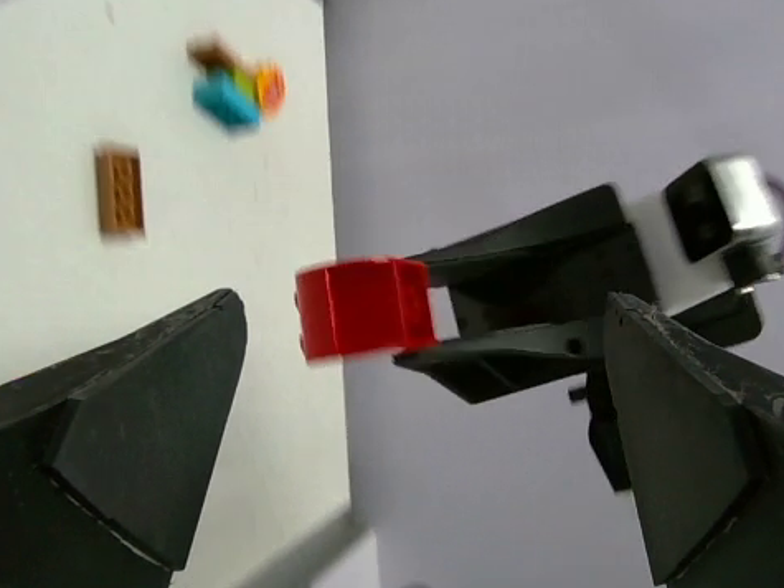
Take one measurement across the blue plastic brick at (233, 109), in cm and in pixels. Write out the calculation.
Physical span ~ 6.6 cm
Opposite edges: (203, 79), (252, 128)
Apparent span = sqrt((252 - 203)**2 + (128 - 79)**2) = 69 px
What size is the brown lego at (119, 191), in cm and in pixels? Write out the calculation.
Physical span ~ 6.3 cm
Opposite edges: (117, 148), (122, 234)
Apparent span = sqrt((122 - 117)**2 + (234 - 148)**2) = 86 px
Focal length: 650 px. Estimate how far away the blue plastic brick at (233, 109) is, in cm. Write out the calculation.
Distance from the camera = focal length * physical span / apparent span = 650 * 6.6 / 69 = 62.2 cm
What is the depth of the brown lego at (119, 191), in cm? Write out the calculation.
Distance from the camera = focal length * physical span / apparent span = 650 * 6.3 / 86 = 47.6 cm
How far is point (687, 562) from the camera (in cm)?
9.7
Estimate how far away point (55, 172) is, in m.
0.430
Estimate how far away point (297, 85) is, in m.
0.789
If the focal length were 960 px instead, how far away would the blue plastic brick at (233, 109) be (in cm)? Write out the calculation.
Distance from the camera = focal length * physical span / apparent span = 960 * 6.6 / 69 = 91.8 cm
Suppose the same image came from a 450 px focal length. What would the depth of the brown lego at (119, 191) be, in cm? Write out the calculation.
Distance from the camera = focal length * physical span / apparent span = 450 * 6.3 / 86 = 33.0 cm
